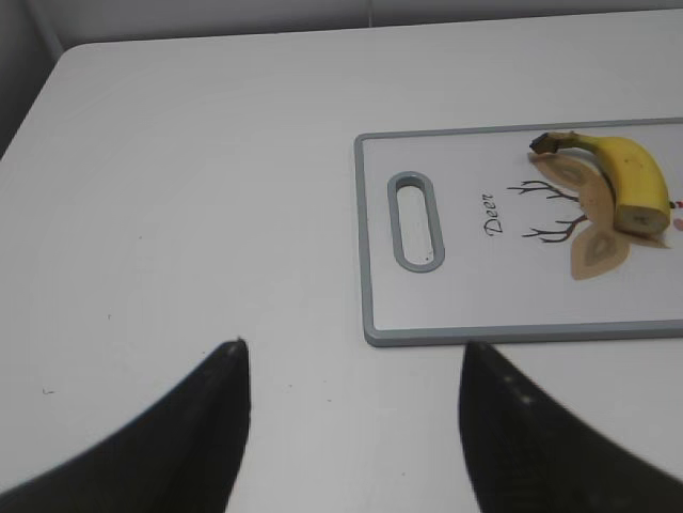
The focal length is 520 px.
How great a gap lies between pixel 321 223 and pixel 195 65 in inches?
11.67

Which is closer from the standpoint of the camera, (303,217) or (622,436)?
(622,436)

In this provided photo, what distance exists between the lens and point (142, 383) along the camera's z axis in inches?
14.29

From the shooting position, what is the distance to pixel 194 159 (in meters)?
0.510

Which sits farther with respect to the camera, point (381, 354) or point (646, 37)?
point (646, 37)

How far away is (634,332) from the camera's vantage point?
0.367 m

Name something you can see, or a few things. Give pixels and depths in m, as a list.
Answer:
- board (460, 278): 0.399 m

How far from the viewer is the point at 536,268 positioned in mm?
401

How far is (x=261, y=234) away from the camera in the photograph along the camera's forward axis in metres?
0.444

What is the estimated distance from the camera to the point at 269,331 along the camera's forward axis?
0.384 m

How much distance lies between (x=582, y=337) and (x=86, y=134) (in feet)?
1.634

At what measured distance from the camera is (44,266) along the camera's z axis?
435 millimetres

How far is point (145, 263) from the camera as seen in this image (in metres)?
0.431

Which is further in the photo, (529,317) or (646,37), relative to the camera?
(646,37)

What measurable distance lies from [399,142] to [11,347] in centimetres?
36.3

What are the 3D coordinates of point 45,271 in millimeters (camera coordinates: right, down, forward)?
(-244, 26, 431)

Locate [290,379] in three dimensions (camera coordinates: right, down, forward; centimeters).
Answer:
(-3.7, 9.5, 36.0)

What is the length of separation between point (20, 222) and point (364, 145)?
12.47 inches
